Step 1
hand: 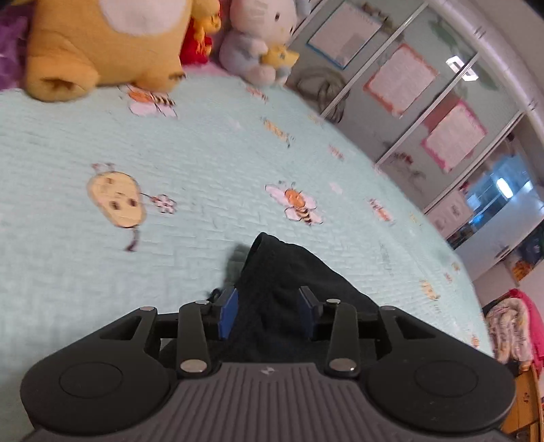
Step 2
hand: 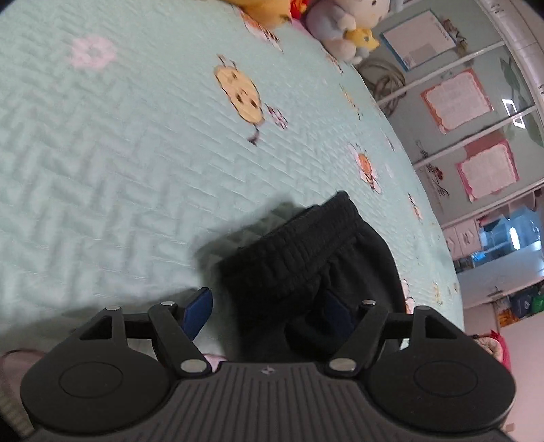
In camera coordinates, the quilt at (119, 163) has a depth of 5.5 inches.
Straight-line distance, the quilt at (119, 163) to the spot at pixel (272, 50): 16.4 inches.
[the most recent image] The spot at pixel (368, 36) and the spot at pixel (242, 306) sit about 47.9 inches from each other.
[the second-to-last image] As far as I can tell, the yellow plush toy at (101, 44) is 10.8 inches from the camera.
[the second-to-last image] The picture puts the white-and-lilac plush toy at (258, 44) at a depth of 32.5 inches.
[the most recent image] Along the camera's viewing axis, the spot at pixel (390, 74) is 67.7 inches out.
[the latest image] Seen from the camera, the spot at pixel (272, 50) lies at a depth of 15.8 inches.
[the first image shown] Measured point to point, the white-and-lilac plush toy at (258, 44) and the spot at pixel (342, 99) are 53.3 inches apart.
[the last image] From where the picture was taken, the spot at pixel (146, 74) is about 6.9 inches away.
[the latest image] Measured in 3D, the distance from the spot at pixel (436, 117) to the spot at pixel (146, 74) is 93.0 inches.
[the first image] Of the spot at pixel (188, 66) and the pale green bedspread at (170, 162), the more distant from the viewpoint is the spot at pixel (188, 66).
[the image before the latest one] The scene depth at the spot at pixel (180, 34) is 16.7 inches.
